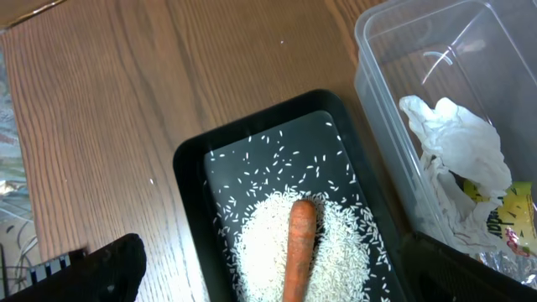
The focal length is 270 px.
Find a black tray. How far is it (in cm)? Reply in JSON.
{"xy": [299, 117], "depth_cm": 31.0}
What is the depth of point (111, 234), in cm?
33.1
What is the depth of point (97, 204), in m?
0.340
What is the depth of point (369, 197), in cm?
28.4
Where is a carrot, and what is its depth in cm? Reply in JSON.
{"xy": [303, 223], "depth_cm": 26.6}
